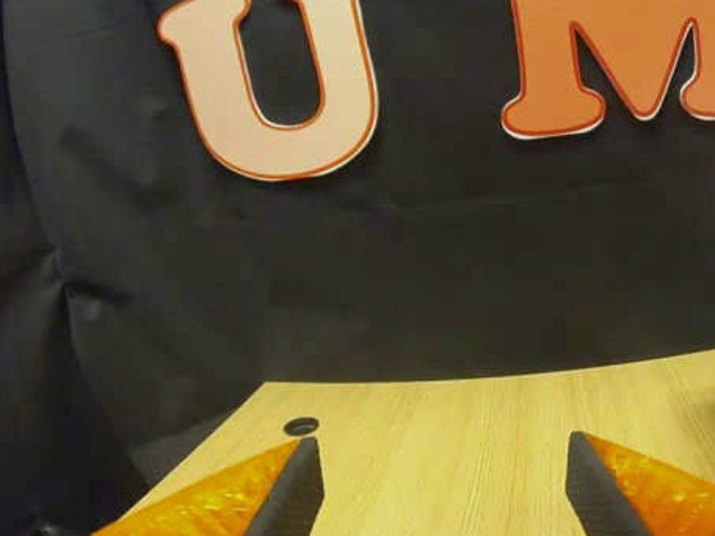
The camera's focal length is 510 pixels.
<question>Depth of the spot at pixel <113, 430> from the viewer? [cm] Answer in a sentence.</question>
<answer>The picture puts the spot at pixel <113, 430> at a depth of 72.5 centimetres.</answer>
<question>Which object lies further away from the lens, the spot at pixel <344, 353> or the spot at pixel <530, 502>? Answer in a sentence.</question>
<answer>When the spot at pixel <344, 353> and the spot at pixel <530, 502> are compared by camera distance, the farther is the spot at pixel <344, 353>.</answer>
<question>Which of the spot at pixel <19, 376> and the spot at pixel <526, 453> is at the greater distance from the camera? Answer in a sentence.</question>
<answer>Between the spot at pixel <19, 376> and the spot at pixel <526, 453>, the greater distance from the camera belongs to the spot at pixel <19, 376>.</answer>
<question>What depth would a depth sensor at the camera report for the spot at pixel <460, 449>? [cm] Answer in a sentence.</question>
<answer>The camera sees the spot at pixel <460, 449> at a depth of 54.8 centimetres.</answer>
